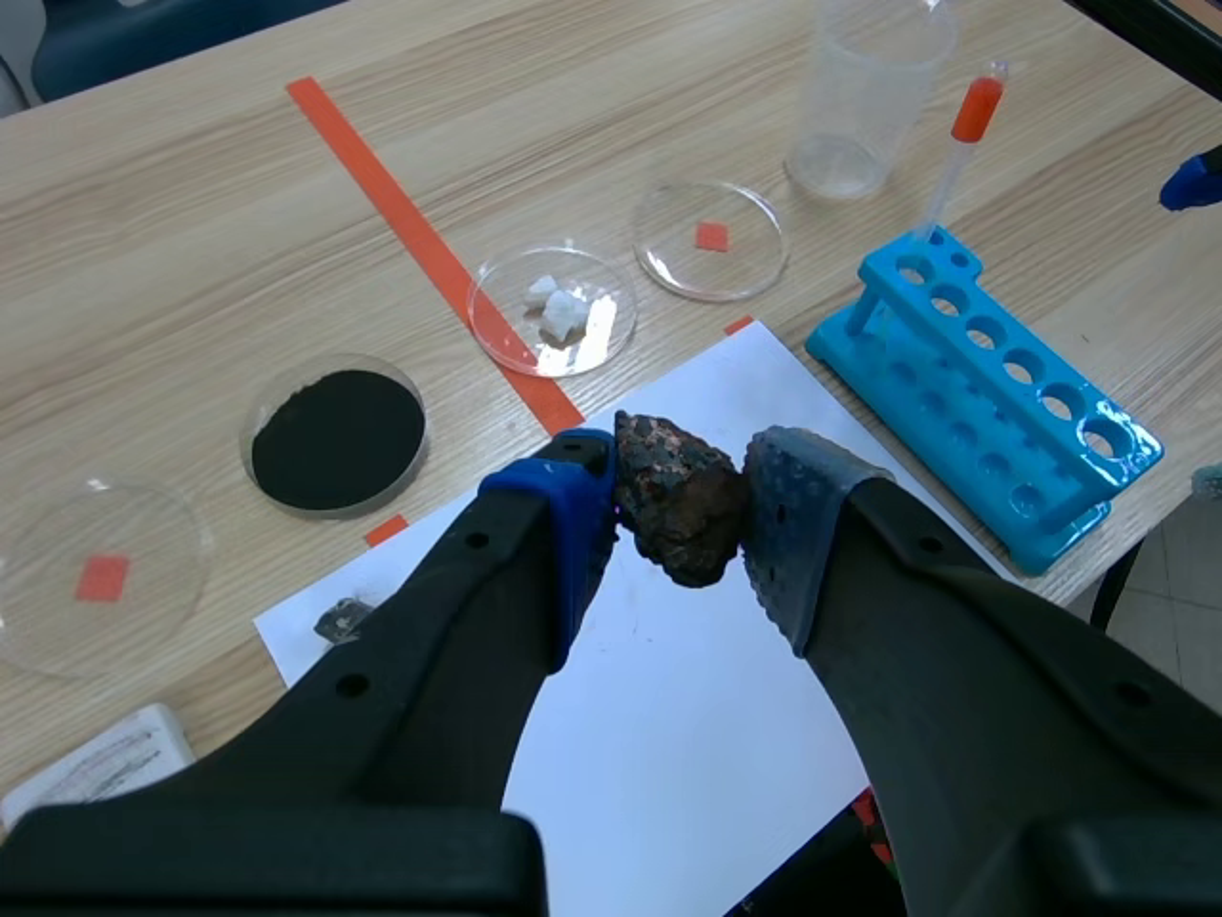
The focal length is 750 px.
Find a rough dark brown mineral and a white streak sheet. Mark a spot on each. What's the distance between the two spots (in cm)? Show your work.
Rough dark brown mineral: at (678, 501), depth ≈ 13.5 cm
White streak sheet: at (688, 709), depth ≈ 31.8 cm
Difference in the image plane ≈ 9.7 cm
Depth difference = 31.8 - 13.5 = 18.3 cm
Distance = sqrt(difference in the image plane^2 + depth difference^2) = sqrt(9.7^2 + 18.3^2) = 20.7 cm
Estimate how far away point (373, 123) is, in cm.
47.8
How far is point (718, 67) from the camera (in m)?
0.52
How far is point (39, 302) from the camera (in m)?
0.40
